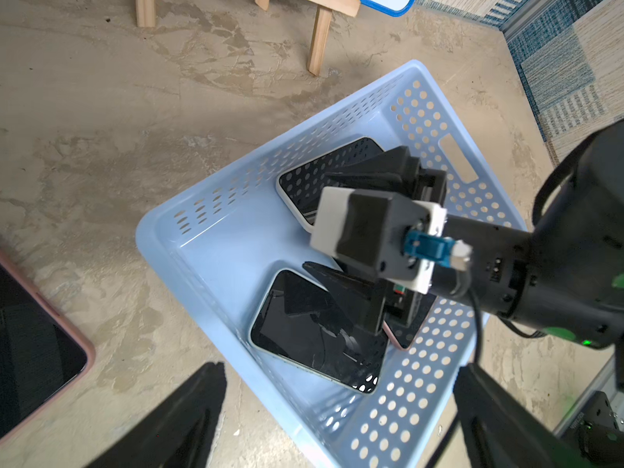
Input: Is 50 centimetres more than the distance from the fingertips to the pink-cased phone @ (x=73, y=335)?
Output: yes
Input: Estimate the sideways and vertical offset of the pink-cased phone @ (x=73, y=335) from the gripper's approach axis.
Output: 19.0 centimetres left, 5.9 centimetres down
